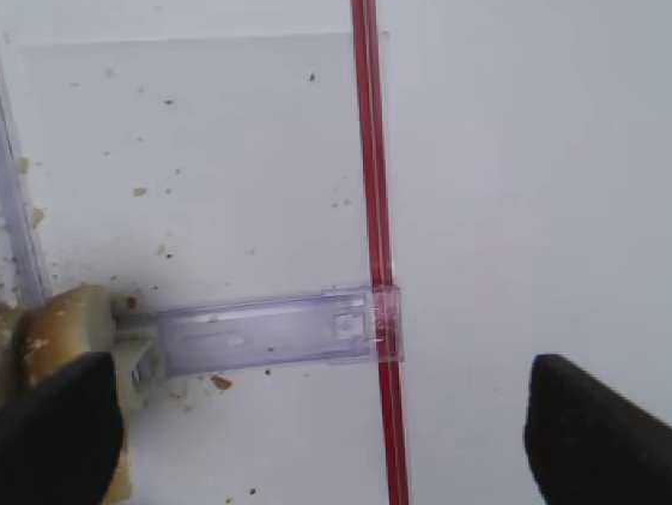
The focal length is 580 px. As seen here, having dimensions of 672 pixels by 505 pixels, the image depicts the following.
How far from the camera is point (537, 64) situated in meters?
0.255

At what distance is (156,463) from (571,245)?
0.764ft

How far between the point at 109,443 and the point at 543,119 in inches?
8.77

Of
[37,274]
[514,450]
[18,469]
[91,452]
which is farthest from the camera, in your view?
[514,450]

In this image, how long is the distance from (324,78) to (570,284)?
152mm

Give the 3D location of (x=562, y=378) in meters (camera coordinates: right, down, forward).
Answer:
(0.040, 0.022, 0.106)

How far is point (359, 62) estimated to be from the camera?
9.93 inches

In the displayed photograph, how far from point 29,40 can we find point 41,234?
8.5cm

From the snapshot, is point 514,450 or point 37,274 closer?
point 37,274

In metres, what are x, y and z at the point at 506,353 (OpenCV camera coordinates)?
(0.084, 0.050, 0.294)

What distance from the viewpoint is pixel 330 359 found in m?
0.291

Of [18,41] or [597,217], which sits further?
[597,217]

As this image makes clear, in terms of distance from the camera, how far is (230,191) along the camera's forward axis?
265 millimetres

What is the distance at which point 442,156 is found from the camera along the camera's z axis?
0.265 m

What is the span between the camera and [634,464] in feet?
0.277

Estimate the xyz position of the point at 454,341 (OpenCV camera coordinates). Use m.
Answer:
(0.058, 0.044, 0.291)

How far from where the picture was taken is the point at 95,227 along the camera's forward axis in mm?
267

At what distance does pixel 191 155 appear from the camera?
0.260 m

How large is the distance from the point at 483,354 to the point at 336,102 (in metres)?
0.142

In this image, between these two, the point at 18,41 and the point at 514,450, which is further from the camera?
the point at 514,450

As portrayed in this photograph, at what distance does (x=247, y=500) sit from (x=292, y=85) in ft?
0.697

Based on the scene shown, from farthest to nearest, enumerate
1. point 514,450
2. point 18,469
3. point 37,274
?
point 514,450, point 37,274, point 18,469

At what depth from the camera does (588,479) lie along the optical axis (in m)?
0.097
